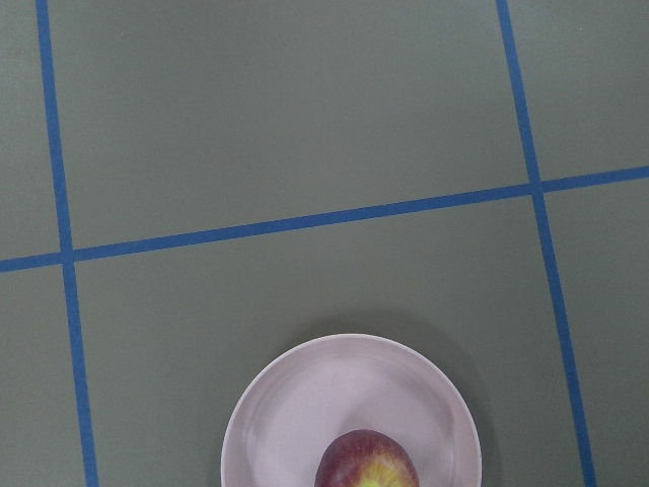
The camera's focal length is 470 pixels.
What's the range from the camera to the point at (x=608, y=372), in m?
0.397 m

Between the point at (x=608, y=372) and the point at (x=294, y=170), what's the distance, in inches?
12.5 in

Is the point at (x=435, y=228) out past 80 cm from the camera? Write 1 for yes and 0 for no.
0

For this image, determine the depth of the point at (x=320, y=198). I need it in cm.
40.7 cm

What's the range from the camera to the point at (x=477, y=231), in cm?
40.5 cm

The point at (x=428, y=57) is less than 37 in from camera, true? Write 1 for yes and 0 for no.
1

